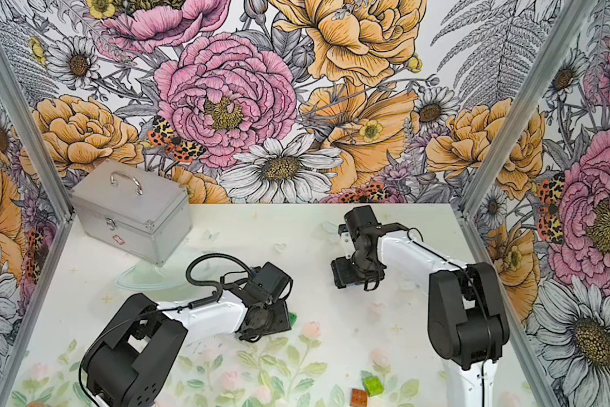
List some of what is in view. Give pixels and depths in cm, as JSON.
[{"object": "silver metal case", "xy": [141, 210], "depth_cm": 103.2}, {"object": "orange lego brick", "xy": [358, 399], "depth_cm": 86.7}, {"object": "lime green lego brick", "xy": [373, 385], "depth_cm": 88.9}]
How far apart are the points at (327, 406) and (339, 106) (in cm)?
69.0
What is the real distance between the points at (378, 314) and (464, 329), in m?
0.425
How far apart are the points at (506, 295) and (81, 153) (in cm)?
118.1
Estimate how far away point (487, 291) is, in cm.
60.2
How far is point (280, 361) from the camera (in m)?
0.936
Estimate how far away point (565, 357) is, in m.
0.905
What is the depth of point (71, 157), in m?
1.144
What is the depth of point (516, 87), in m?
0.993
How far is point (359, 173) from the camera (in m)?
1.190
